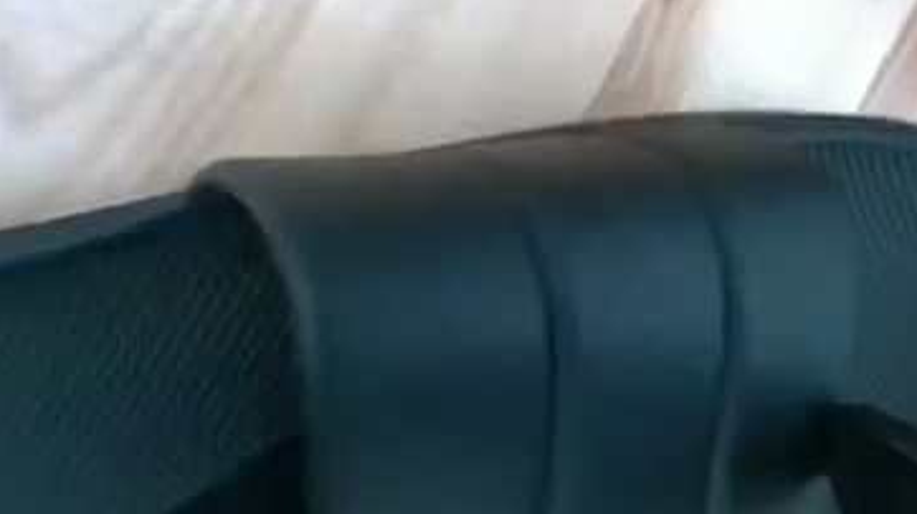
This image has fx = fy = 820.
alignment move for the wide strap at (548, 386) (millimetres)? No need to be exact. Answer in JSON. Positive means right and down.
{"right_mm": -8, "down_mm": -15}
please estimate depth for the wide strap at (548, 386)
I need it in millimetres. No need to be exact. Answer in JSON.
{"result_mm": 91}
